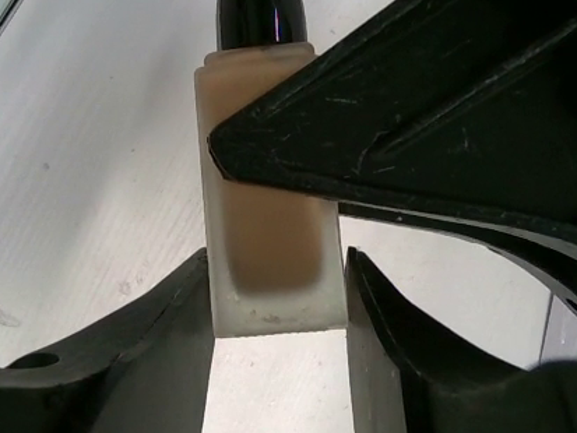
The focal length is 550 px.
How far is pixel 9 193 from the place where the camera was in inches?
9.13

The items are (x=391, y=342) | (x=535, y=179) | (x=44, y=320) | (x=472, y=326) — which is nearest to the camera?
(x=391, y=342)

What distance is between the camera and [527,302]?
0.459 meters

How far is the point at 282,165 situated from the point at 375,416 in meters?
0.056

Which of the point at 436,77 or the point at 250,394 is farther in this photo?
the point at 250,394

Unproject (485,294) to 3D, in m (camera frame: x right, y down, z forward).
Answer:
(0.154, 0.060, 0.424)

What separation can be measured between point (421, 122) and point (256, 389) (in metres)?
0.242

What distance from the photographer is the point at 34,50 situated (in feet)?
0.748

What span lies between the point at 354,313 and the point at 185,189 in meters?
0.173

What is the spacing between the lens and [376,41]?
0.374 ft

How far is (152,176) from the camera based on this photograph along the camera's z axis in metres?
0.264

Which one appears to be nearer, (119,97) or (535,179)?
(535,179)

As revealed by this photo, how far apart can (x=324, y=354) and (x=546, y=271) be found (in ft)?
0.680

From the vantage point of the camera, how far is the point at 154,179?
265 millimetres

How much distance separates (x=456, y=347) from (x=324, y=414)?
28.9 centimetres

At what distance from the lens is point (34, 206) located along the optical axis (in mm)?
238

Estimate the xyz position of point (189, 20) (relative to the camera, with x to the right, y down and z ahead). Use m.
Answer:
(-0.048, -0.094, 0.261)

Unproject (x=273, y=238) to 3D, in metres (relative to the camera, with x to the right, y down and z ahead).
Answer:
(-0.003, 0.005, 0.127)

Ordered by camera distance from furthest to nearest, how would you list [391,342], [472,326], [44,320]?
1. [472,326]
2. [44,320]
3. [391,342]

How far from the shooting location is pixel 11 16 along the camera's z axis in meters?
0.222

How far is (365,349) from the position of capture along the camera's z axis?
0.317 ft

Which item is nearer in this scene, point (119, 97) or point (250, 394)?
point (119, 97)

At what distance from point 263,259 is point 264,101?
0.117 ft
